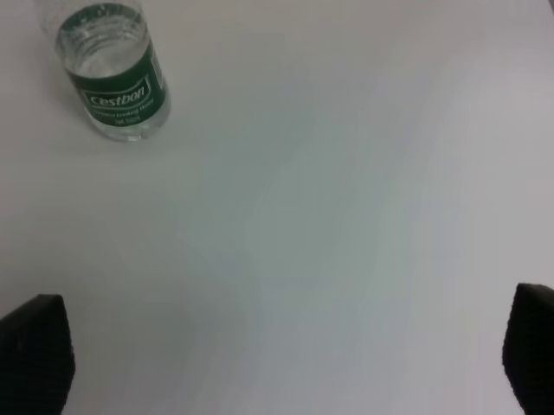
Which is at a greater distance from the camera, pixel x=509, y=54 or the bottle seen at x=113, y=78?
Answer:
pixel x=509, y=54
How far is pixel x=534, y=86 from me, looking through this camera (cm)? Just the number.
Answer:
41.4
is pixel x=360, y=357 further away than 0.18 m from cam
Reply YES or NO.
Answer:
YES
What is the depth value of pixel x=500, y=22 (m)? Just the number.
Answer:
0.446
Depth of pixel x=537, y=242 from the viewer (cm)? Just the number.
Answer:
35.0
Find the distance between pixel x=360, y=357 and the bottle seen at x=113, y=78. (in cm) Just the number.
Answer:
21.7
